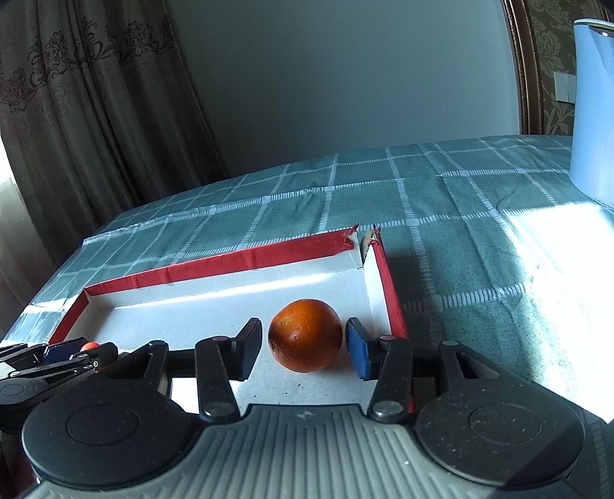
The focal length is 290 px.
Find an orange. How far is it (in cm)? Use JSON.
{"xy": [306, 333], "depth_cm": 12.8}
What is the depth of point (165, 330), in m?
0.223
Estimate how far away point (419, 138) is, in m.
0.873
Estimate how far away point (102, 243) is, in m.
0.479
